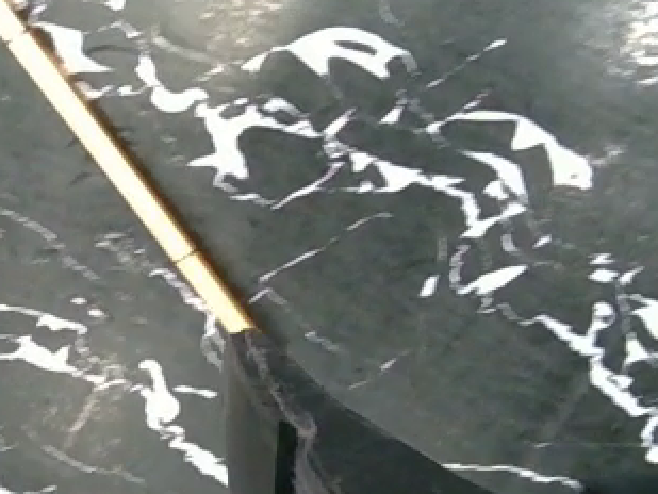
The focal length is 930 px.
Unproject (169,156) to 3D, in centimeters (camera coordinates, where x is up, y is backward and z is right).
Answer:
(2.4, -24.4, -4.3)

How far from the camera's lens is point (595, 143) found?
0.233 m

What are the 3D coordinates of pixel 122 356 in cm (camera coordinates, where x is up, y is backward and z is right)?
(-3.3, -26.8, -6.2)

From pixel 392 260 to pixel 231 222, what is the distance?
44 mm

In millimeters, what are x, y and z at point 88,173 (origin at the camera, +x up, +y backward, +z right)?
(20, -248, -67)

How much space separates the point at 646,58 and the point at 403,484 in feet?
0.544

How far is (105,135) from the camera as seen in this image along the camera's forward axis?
9.50 inches

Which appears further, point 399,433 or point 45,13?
point 399,433

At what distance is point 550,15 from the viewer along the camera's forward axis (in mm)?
224

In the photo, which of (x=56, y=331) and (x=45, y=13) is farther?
(x=56, y=331)

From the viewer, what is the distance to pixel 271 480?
9.8cm

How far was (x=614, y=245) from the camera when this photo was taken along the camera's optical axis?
242 mm

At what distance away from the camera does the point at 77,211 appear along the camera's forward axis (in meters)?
0.253

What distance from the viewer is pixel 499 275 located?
24.7 cm

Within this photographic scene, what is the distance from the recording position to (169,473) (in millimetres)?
281

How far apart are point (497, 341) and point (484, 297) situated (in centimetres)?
1.3

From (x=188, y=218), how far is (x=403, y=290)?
6.0cm

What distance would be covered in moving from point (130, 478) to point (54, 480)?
0.027 meters

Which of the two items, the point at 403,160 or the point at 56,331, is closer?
the point at 403,160

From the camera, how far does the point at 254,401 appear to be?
113 millimetres

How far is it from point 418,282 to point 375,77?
0.055m
